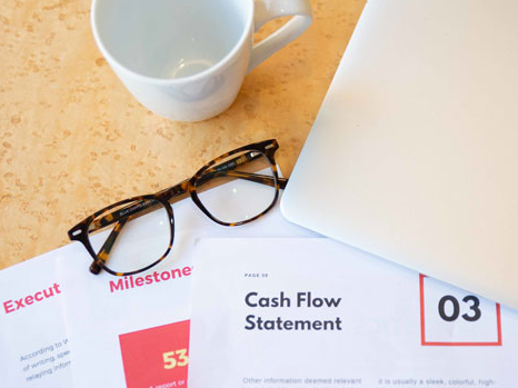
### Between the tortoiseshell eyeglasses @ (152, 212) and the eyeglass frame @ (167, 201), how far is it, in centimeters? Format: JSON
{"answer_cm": 1.4}

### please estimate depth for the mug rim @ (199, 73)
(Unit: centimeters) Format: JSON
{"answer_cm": 38.2}

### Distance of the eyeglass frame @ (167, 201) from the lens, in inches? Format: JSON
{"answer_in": 17.5}

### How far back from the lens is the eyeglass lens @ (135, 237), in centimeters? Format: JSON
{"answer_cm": 44.9}

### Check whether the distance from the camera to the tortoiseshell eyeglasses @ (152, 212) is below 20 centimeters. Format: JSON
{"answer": false}

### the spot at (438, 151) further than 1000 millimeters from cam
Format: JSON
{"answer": false}

